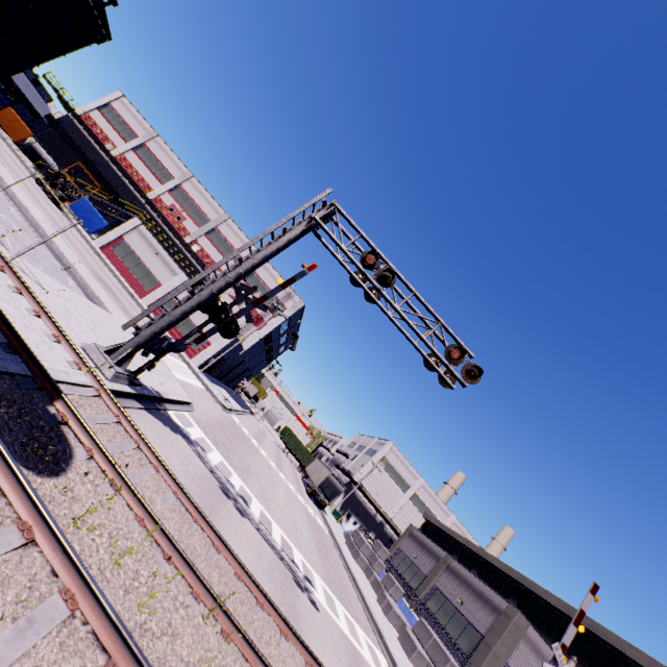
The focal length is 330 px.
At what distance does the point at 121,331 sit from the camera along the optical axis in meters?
15.0

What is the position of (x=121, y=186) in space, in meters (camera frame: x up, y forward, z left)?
(19.70, 44.56, 28.34)

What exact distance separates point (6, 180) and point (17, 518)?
840 inches

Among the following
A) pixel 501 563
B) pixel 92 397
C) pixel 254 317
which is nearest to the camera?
pixel 92 397

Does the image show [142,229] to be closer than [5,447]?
No

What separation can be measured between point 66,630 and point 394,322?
34.1 ft

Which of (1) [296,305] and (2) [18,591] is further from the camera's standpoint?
(1) [296,305]

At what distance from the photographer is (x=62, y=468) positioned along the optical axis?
5125mm

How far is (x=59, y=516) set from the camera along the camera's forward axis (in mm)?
4449

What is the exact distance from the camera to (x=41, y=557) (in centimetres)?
371

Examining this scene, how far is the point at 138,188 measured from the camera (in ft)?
136

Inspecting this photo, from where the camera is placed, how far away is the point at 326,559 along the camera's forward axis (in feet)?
67.1

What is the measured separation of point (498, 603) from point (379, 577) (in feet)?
36.6

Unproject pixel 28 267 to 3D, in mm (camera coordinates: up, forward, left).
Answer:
(2037, 10266, 9383)

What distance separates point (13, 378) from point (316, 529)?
2501 cm

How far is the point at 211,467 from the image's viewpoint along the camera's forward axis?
1293 centimetres

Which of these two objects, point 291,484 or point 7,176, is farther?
point 291,484

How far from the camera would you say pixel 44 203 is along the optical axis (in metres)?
25.2

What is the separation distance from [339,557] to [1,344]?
27.1 m

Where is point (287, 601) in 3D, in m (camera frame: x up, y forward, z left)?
(-7.81, 9.71, 1.35)

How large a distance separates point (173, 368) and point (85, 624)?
20.2m

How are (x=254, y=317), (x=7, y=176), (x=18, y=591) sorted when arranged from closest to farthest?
(x=18, y=591) < (x=7, y=176) < (x=254, y=317)

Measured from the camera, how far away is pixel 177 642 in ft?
15.4
